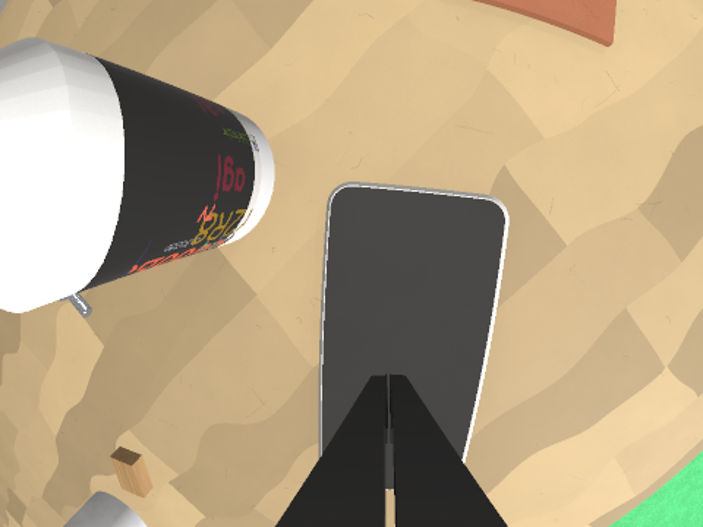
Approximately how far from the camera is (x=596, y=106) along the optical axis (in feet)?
0.42

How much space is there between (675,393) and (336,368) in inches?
7.31

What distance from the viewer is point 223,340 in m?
0.18

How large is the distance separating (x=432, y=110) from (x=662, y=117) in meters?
0.11

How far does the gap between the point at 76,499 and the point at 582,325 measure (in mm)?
436

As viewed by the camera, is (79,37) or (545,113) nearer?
(545,113)

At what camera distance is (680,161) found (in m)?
0.12

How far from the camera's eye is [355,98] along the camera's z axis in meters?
0.15

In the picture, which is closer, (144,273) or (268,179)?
(268,179)

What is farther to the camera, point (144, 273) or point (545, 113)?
point (144, 273)

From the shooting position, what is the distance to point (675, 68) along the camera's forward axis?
0.12 meters

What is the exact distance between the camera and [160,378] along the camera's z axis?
189mm

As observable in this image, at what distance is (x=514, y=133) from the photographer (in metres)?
0.14

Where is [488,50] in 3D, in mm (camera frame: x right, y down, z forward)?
(55, -90, 132)

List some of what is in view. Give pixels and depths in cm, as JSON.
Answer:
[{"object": "block", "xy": [131, 472], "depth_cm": 19.6}, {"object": "phone", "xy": [409, 300], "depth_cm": 14.9}, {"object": "bottle", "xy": [76, 174], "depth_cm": 5.5}]

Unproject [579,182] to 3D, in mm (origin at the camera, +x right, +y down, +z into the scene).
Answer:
(95, -35, 136)

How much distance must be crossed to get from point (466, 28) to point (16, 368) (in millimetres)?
392

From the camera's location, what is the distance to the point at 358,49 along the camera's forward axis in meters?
0.14
